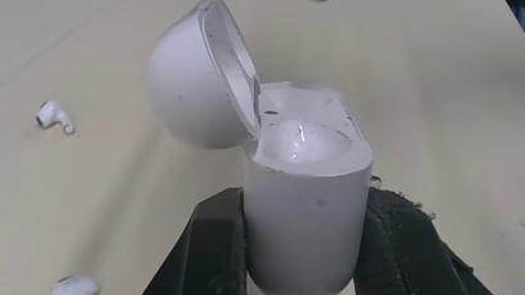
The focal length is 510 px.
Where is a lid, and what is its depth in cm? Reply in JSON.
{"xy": [203, 84], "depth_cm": 7.2}
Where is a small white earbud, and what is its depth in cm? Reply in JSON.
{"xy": [52, 114], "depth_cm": 30.6}
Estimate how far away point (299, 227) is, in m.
0.077
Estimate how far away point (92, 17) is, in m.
0.466
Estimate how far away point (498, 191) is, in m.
0.248
